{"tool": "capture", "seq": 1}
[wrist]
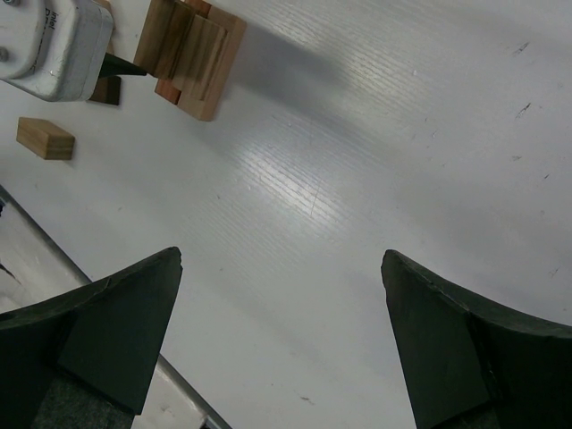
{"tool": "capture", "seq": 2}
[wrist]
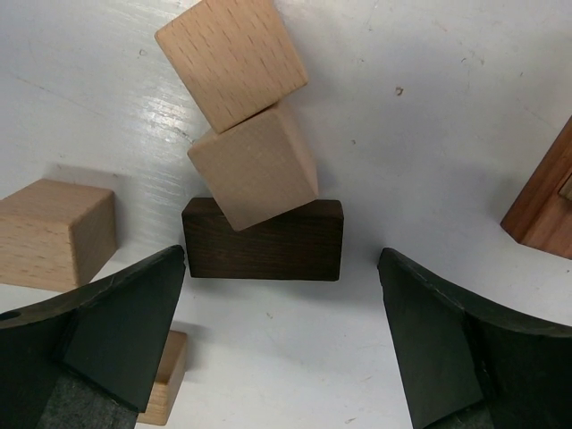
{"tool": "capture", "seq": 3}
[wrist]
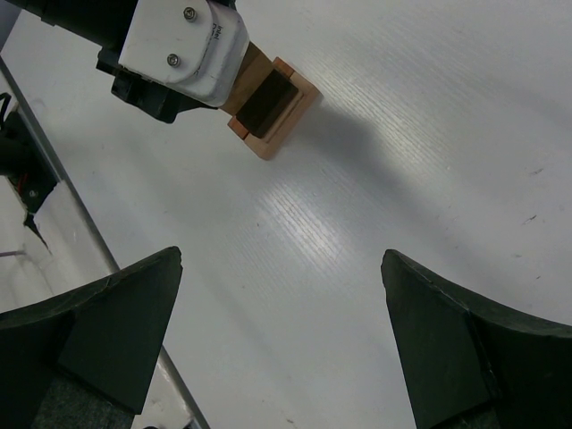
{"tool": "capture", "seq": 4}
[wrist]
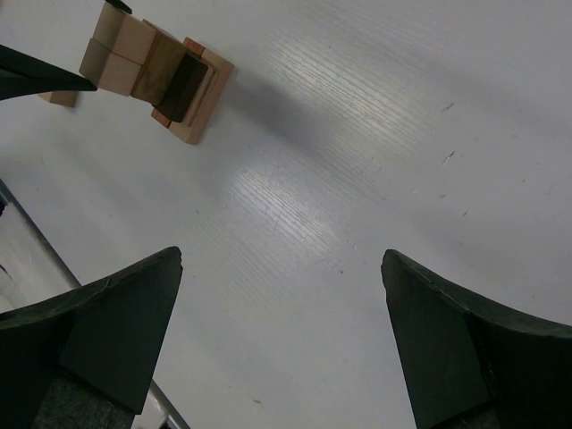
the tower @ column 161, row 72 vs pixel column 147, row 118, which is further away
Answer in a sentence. Pixel column 147, row 118, it's more distant.
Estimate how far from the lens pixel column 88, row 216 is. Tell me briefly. Looks like 44 cm.
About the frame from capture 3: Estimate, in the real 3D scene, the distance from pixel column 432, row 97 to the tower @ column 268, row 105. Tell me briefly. Close to 14 cm.
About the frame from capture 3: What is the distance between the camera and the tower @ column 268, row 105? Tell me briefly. Roughly 33 cm from the viewpoint.
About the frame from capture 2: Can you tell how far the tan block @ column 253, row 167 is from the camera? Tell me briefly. Close to 10 cm.
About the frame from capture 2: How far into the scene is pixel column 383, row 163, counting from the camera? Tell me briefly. Estimated at 13 cm.
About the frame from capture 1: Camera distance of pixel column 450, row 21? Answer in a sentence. It's about 22 cm away.
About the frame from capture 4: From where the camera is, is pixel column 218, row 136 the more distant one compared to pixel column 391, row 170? yes
